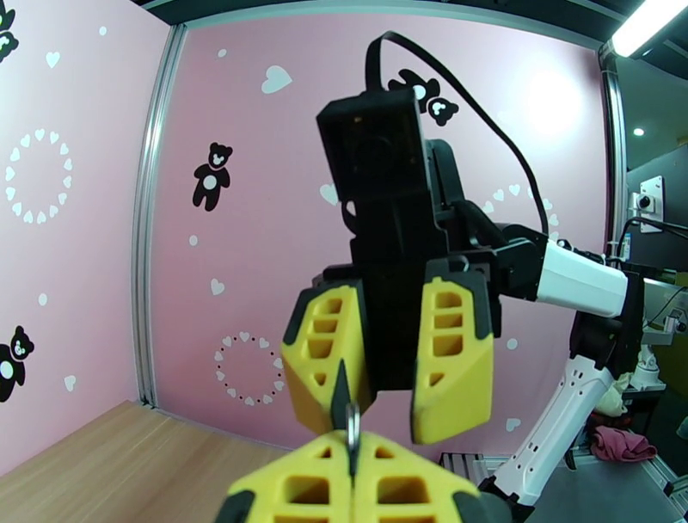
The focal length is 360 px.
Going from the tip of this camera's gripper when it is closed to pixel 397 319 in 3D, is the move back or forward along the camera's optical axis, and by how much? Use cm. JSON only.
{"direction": "forward", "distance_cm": 8.5}

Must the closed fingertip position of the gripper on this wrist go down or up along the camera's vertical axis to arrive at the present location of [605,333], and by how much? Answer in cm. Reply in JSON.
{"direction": "down", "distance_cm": 2.8}

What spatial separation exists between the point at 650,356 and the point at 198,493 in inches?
54.78

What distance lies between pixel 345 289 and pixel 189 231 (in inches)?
27.06

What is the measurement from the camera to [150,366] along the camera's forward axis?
77.6cm

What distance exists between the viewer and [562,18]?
152.6cm

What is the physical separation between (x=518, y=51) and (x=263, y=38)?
0.563m

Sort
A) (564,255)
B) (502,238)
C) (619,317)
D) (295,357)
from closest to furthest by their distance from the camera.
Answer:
1. (295,357)
2. (502,238)
3. (564,255)
4. (619,317)

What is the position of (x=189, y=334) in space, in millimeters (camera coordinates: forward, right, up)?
(756, -372, -149)

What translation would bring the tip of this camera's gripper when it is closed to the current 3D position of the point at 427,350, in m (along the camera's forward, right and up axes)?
(0.027, 0.023, 0.021)

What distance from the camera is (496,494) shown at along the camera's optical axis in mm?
358

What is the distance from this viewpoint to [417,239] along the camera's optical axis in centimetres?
18.5

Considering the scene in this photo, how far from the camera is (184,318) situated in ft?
2.480

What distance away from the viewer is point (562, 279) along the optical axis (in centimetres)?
29.0

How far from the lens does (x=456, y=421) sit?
4.08 inches

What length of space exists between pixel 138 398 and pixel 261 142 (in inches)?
27.75

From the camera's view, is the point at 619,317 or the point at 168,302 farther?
the point at 168,302

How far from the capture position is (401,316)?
6.85 inches

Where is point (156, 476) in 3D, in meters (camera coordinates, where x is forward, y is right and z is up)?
(0.476, -0.343, -0.364)

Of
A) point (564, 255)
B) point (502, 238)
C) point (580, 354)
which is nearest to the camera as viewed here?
point (502, 238)

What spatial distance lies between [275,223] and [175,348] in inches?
15.56

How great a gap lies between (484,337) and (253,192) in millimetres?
664

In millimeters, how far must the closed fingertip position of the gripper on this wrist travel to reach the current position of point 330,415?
18

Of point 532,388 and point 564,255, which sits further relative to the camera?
point 532,388

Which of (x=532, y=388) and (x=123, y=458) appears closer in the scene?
(x=123, y=458)

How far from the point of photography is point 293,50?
2.191 ft

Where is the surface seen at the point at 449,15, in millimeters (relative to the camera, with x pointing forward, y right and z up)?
(1716, 597, 1555)
